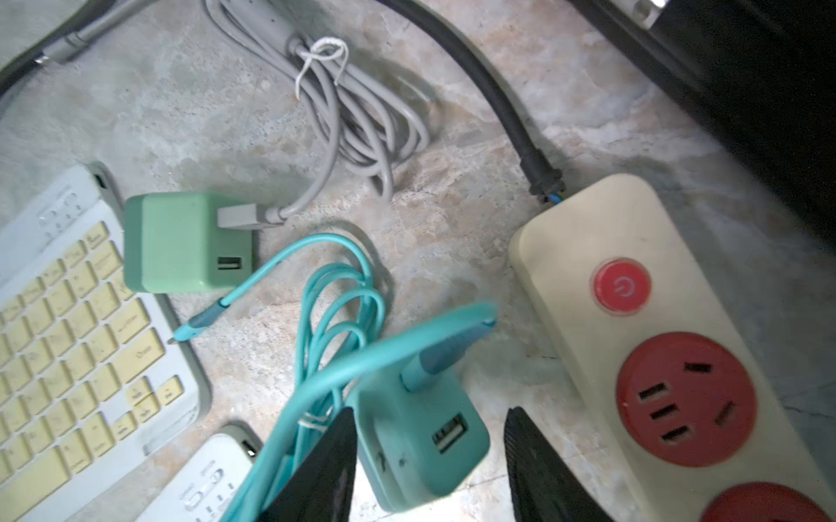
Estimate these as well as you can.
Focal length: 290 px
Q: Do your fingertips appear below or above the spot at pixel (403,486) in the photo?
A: above
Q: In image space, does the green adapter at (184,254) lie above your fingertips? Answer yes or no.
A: yes
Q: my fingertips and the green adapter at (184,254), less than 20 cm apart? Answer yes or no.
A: yes
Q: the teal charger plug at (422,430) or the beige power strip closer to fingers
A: teal charger plug
